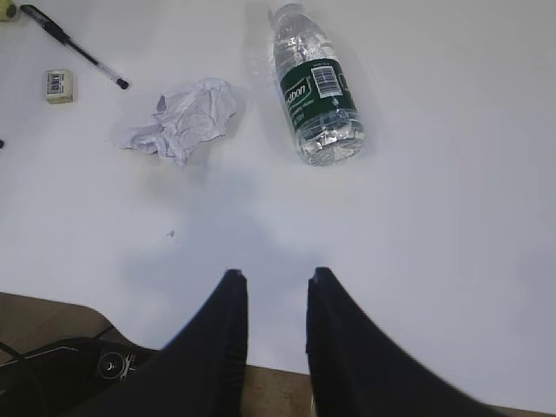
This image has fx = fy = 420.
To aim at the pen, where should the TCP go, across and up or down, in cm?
Left 20.2 cm, up 2.7 cm
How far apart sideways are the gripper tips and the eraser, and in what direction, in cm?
Left 20.7 cm
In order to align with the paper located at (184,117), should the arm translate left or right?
Left
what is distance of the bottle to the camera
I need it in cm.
38.0 cm
